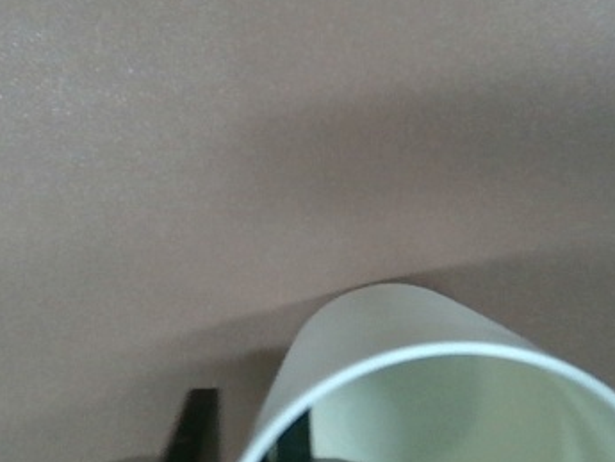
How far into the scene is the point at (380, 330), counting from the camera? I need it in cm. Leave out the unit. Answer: 13.4
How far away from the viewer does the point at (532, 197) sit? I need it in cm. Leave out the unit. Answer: 18.5
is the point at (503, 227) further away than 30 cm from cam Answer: nope
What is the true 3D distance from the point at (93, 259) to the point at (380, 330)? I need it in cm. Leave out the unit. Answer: 9.1
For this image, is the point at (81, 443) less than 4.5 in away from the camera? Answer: nope
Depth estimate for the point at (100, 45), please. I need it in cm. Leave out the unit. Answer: 17.8
